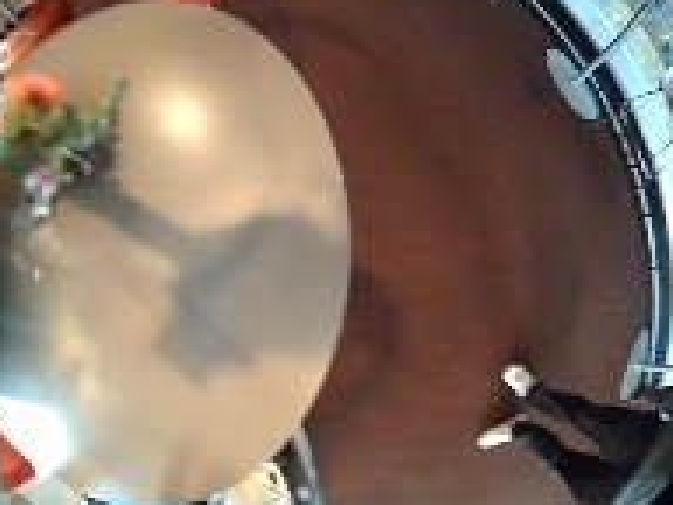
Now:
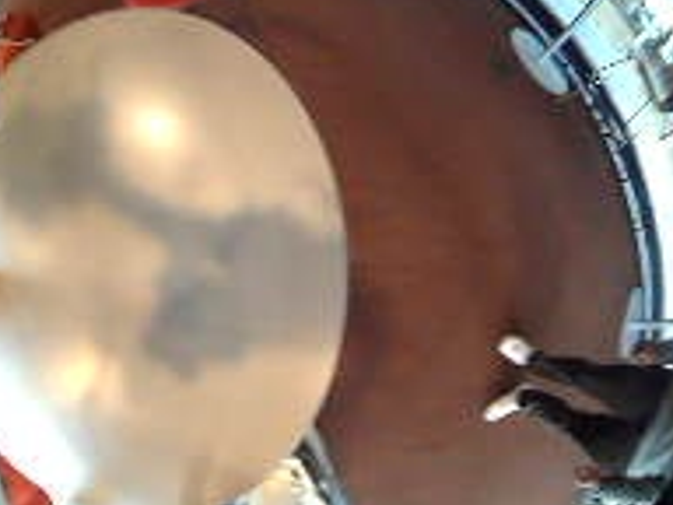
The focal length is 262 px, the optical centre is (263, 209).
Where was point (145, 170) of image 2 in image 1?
[161, 164]
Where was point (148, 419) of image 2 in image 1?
[138, 407]
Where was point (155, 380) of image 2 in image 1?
[150, 371]
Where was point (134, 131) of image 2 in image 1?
[154, 124]
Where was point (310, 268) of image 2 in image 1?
[314, 279]
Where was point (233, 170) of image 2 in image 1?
[247, 172]
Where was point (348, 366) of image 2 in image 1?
[344, 377]
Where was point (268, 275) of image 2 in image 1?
[270, 281]
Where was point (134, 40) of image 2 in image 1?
[162, 33]
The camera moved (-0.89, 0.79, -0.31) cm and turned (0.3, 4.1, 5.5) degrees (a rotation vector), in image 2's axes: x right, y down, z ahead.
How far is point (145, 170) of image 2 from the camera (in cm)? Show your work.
In image 1: (161, 164)
Lens distortion: too large to triangulate
Depth ≈ 31.0 cm
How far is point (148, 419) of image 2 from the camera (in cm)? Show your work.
In image 1: (138, 407)
Lens distortion: too large to triangulate
Depth ≈ 24.4 cm
